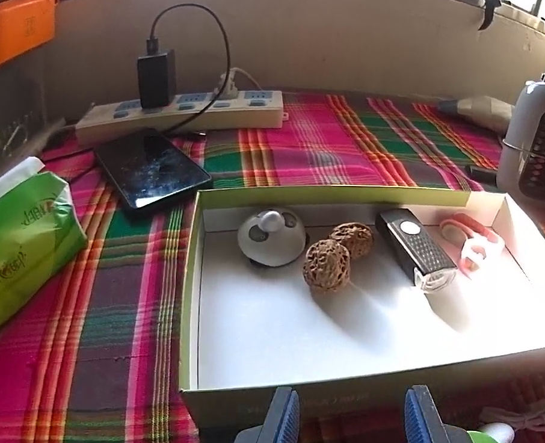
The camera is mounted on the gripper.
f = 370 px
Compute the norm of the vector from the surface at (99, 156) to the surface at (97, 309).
20.4cm
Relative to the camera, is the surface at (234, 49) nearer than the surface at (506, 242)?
No
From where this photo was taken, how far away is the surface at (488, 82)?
55.1cm
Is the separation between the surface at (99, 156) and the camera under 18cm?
No
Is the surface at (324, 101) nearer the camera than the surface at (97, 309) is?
No
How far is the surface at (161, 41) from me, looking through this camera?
49.4cm
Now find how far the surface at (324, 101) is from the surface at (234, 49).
15.9cm
